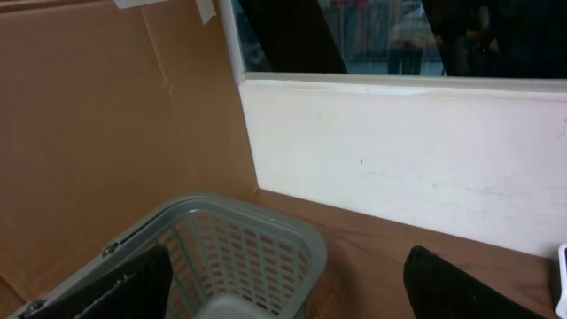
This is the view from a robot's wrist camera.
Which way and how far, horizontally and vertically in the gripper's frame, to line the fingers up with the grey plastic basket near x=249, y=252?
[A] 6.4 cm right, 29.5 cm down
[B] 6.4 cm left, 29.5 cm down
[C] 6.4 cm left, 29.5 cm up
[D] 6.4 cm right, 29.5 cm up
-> B
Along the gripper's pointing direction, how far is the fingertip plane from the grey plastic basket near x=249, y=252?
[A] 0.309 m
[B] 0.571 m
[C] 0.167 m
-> A
